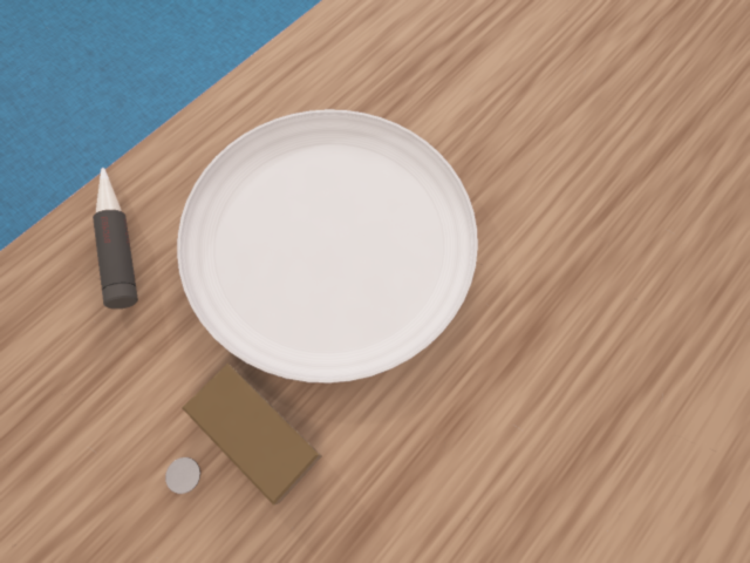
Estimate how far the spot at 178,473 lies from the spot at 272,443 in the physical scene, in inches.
2.4 in.
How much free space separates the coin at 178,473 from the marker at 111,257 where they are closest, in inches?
3.8 in.
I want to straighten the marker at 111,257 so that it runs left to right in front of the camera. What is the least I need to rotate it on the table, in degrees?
74°.
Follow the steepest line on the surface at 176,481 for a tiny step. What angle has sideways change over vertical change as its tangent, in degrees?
90°.
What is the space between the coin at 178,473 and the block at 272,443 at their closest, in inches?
0.7 in.
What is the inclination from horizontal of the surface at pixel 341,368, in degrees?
24°.
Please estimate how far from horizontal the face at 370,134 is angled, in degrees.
22°.
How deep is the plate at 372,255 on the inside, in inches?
0.5 in.
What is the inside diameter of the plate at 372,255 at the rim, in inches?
7.3 in.
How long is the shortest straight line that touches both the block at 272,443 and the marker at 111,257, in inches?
2.9 in.
